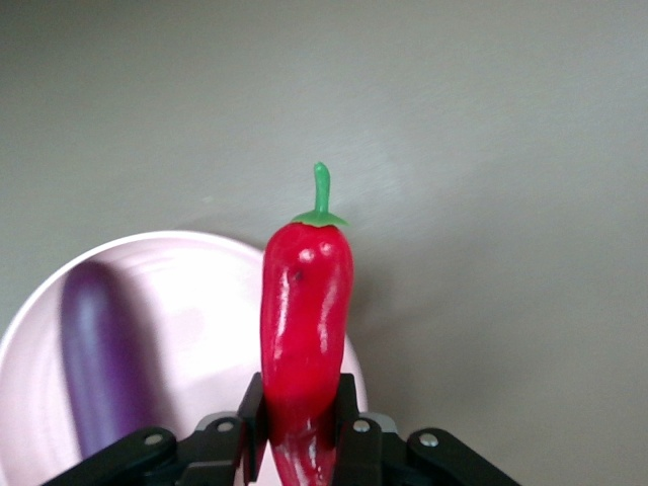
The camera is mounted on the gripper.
1. Determine whether pixel 552,227 is positioned at a distance of less than 4 inches from the camera. (yes/no)
No
2. How far does pixel 552,227 sit from the glossy purple eggplant @ 101,369? Roughly is fine. Say it as you would aloud.
Ten inches
3. Camera-to-glossy purple eggplant @ 101,369 range? Roughly is fine. Say it as you would aloud.
Eight inches
4. What is the depth value of pixel 584,264? Roughly is fine. Say it as you would aloud.
Nine inches
5. Under 10 inches from the camera, the shiny red chili pepper @ 306,325? (yes/no)
Yes
6. Camera distance of pixel 504,76? Roughly is fine. Say it as you would aloud.
Nine inches
